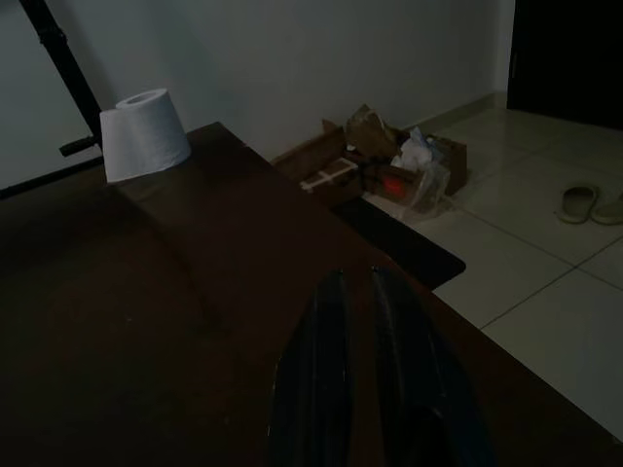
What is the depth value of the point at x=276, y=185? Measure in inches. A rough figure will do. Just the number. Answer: 17
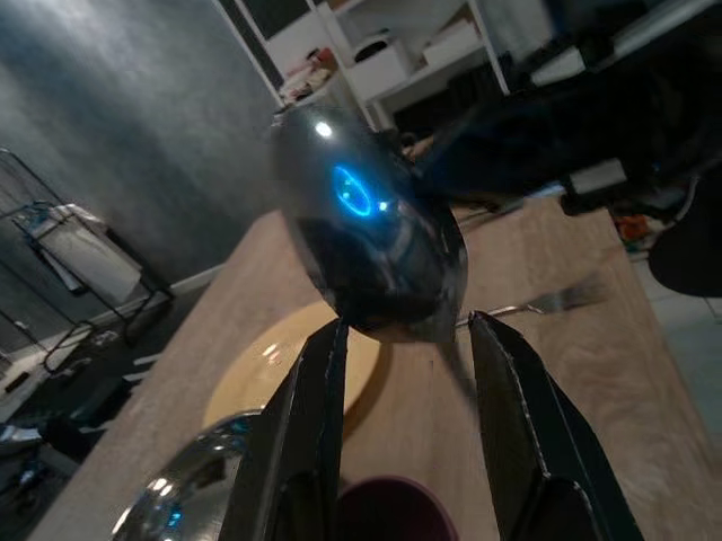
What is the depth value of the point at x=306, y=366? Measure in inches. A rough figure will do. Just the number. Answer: 3
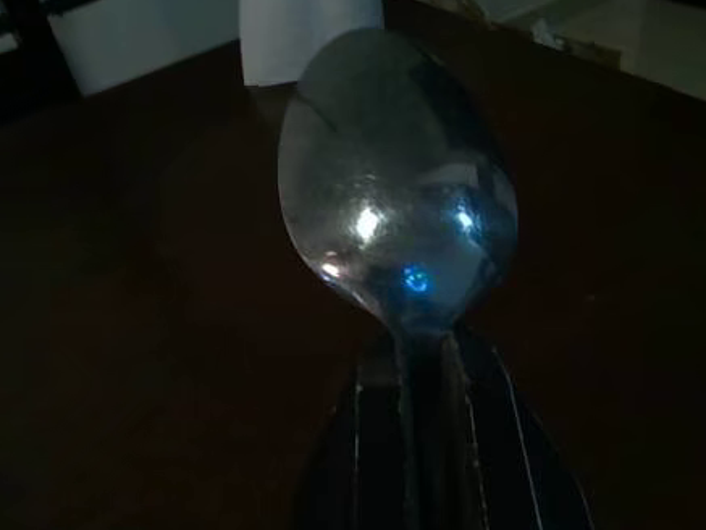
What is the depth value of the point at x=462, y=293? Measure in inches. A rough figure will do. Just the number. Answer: 4
